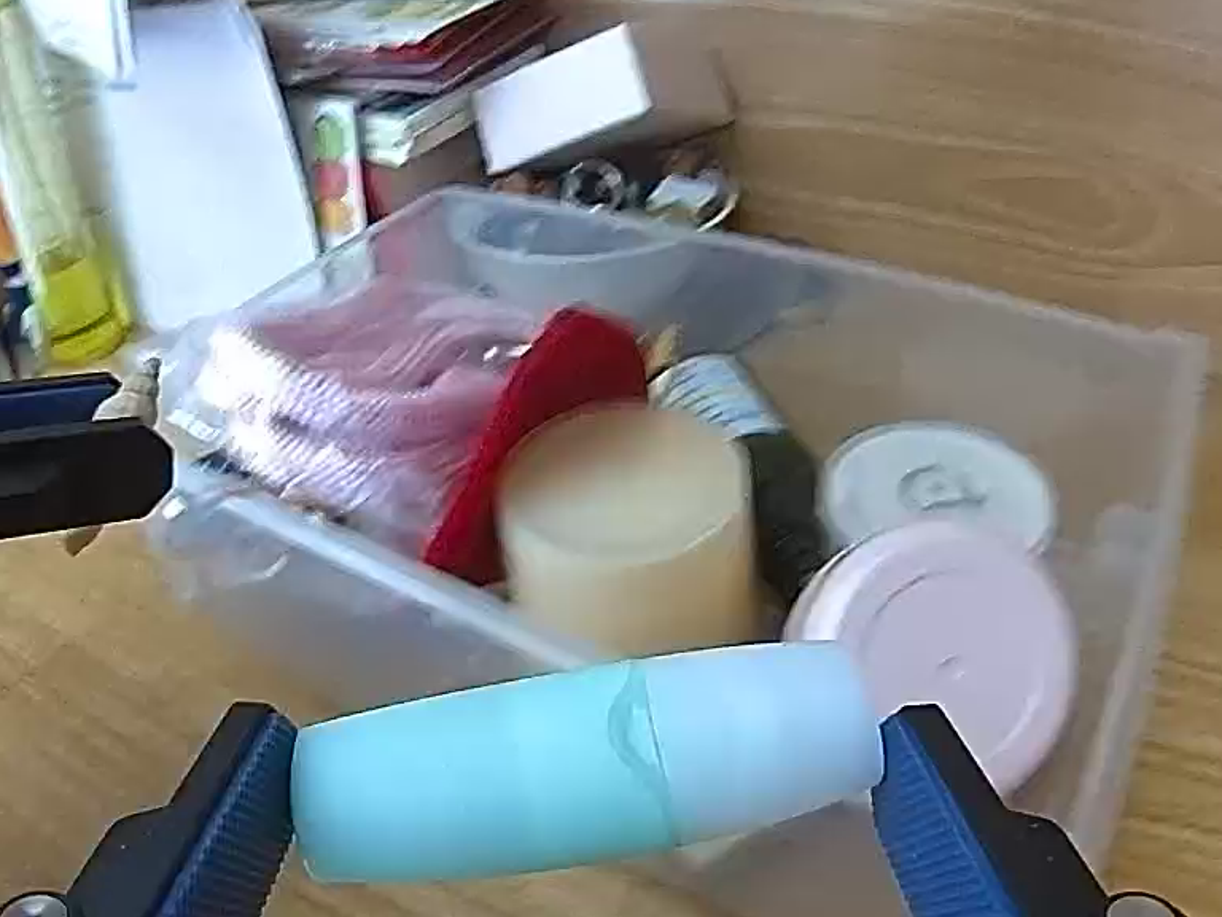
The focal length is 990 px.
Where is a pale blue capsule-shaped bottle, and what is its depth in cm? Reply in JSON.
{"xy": [581, 772], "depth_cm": 10.8}
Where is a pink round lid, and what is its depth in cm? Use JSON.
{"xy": [931, 629], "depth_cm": 18.5}
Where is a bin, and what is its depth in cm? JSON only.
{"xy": [1154, 534], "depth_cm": 16.7}
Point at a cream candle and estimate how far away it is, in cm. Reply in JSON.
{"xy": [629, 534], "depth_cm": 19.6}
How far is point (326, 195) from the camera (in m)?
0.36
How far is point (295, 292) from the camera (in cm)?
29.3
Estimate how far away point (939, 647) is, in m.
0.18
